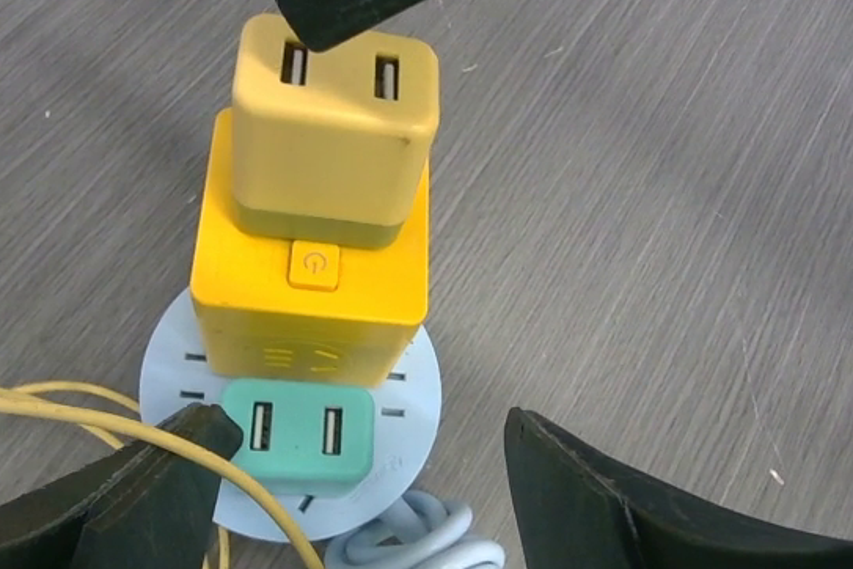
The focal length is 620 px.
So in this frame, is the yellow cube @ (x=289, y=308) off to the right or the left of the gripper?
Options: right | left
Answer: left
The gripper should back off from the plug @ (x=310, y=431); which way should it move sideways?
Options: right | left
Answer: right
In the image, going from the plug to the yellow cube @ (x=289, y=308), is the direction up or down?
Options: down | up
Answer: up
